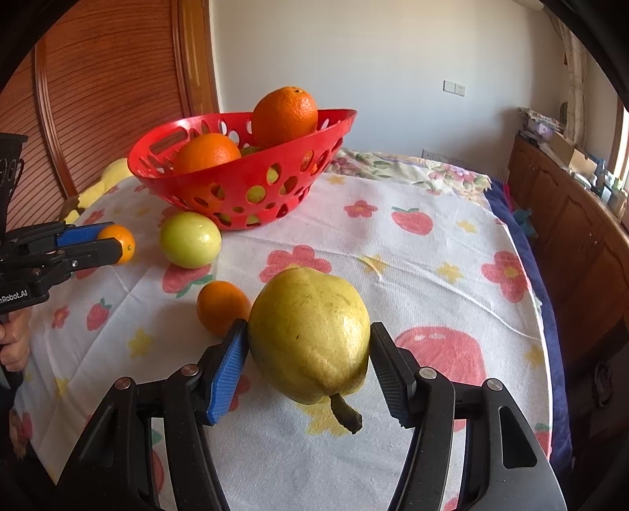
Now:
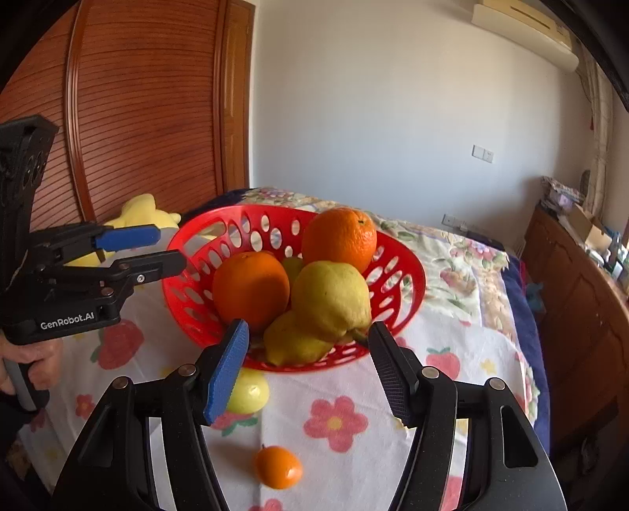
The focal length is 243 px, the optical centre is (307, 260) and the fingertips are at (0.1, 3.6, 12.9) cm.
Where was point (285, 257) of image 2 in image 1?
[243, 148]
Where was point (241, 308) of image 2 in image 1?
[196, 186]
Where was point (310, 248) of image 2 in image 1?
[258, 129]
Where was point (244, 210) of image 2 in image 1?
[203, 119]
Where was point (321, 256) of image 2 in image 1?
[267, 131]
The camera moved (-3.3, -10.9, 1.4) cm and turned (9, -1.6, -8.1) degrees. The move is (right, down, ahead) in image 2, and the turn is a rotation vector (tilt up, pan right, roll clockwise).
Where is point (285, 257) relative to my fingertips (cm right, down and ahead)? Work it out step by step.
In image 1: (243, 148)
Lens distortion: too large to triangulate
Depth: about 32.2 cm
Right of the camera = (x - centre x) * depth / focal length = (285 - 307) * 32.2 / 243 = -2.9 cm
Down from the camera = (y - centre y) * depth / focal length = (257 - 260) * 32.2 / 243 = -0.4 cm
From the fingertips = (right, down, depth) - fingertips = (-2.9, -0.4, 32.2) - (0.1, 3.6, 12.9) = (-3.0, -4.0, 19.3) cm
Between the fingers? no
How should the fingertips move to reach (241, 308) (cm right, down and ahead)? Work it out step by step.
In image 1: (196, 186)
Lens distortion: too large to triangulate
Depth: about 20.7 cm
Right of the camera: about -5.9 cm
Down from the camera: about 4.3 cm
From the fingertips = (right, down, depth) - fingertips = (-5.9, 4.3, 20.7) - (0.1, 3.6, 12.9) = (-6.0, 0.7, 7.8) cm
Between the fingers? no
